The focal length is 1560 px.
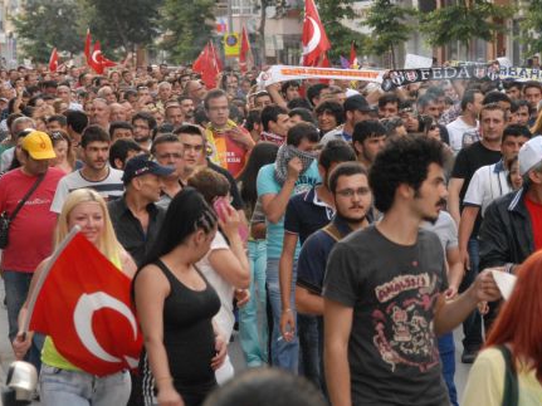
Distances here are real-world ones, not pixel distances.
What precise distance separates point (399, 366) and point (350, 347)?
207mm

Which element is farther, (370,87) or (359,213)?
(370,87)

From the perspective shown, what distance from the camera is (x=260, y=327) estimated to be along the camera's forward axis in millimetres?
10216

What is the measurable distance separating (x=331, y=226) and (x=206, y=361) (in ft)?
3.43

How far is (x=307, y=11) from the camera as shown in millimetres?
26384

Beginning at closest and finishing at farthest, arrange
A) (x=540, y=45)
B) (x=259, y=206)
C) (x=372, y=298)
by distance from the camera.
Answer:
(x=372, y=298)
(x=259, y=206)
(x=540, y=45)

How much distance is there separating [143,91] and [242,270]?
2041cm

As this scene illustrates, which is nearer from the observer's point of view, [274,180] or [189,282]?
[189,282]

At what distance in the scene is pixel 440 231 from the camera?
855 centimetres

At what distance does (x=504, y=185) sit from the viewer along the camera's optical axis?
1020 centimetres

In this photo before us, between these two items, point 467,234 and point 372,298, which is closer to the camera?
point 372,298

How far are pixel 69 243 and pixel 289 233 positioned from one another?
2392mm

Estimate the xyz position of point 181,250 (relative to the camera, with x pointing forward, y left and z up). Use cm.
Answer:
(653, 37, -20)

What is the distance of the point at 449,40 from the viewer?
36.4 m

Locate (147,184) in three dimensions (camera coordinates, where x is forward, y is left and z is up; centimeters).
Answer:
(851, 67, 10)

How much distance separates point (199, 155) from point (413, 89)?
12107 mm

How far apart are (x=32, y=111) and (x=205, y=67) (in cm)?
1421

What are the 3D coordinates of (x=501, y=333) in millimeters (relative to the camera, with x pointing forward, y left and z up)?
(4589, -681, -387)

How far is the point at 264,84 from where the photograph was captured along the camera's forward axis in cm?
2217

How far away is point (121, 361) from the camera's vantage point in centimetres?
690

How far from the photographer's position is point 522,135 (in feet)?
34.3

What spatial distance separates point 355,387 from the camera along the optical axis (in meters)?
5.85

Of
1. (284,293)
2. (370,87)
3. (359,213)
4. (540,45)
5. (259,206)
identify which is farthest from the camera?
(540,45)
